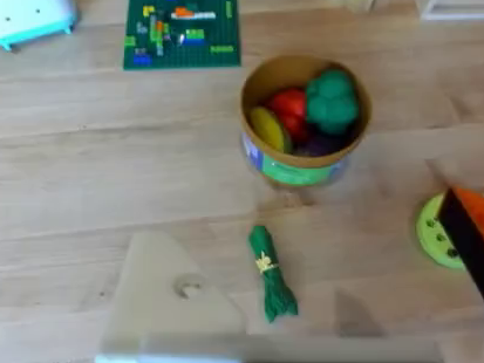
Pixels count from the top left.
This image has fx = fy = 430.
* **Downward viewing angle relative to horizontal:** 62 degrees
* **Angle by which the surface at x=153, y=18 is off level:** 4 degrees
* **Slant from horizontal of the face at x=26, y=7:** 90 degrees
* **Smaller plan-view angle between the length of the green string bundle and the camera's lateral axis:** 78 degrees
